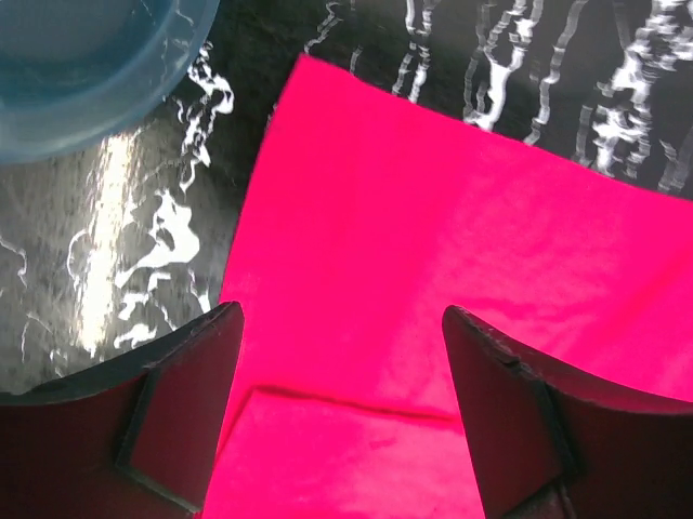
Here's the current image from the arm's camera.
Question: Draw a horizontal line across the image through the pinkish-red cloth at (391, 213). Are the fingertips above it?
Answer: No.

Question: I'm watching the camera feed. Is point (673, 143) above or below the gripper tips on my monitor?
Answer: Point (673, 143) appears above the gripper tips in the 2D image.

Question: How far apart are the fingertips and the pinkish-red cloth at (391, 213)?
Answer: Something like 0.122m.

